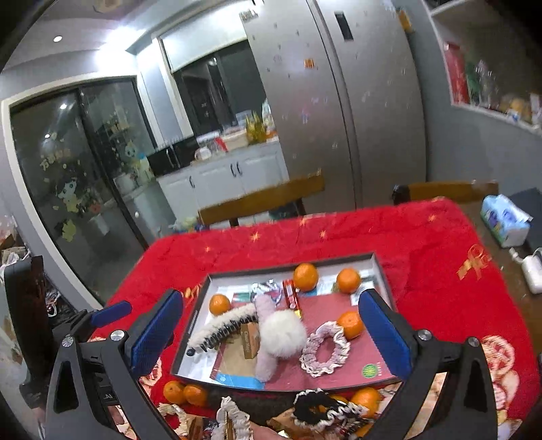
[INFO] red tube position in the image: column 290, row 294
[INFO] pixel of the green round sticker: column 370, row 371
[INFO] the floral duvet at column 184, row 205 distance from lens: Not visible
